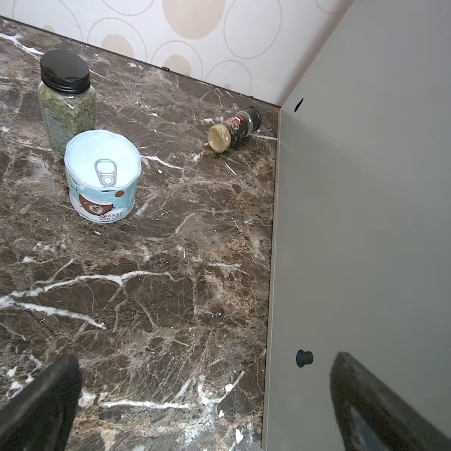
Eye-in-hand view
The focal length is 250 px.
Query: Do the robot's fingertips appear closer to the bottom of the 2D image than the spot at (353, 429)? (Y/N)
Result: N.
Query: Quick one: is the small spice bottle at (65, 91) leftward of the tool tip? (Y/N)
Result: Y.
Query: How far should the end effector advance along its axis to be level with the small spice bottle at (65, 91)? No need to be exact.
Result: Roughly 21 cm.
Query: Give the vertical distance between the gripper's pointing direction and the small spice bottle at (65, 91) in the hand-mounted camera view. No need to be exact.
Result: Offset is 9 cm up.
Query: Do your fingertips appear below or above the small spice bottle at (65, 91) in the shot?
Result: The fingertips appear below the small spice bottle at (65, 91) in the shot.
